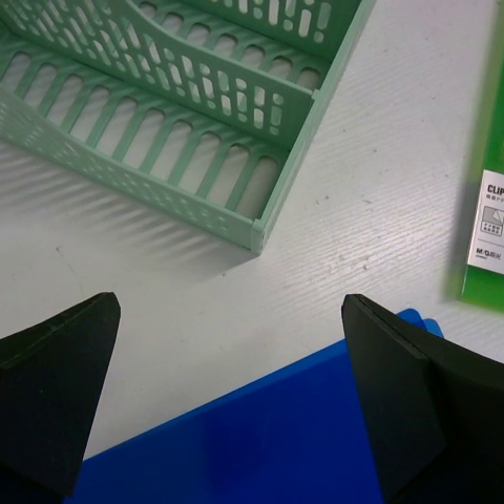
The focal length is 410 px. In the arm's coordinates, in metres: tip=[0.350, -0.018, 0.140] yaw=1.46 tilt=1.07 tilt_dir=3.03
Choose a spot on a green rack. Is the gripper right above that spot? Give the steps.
Green rack: at (229, 79)
Where the gripper would land: (240, 317)
Error right in the picture ≈ -0.004 m
Error up in the picture ≈ 0.138 m
Picture right, in the arm's axes = (cos(yaw), sin(yaw)) = (cos(1.46), sin(1.46)) = (0.111, 0.994)
Picture up, in the arm's axes = (-sin(yaw), cos(yaw)) = (-0.994, 0.111)
Move = error right × picture right + error up × picture up = -0.004 × (0.111, 0.994) + 0.138 × (-0.994, 0.111) = (-0.138, 0.011) m
New position = tip + move = (0.350, -0.018) + (-0.138, 0.011) = (0.212, -0.007) m
Distance to move = √((-0.138)² + 0.011²) = 0.138 m
Lined up (within 0.02 m)? 0.138 ≥ 0.02, so no
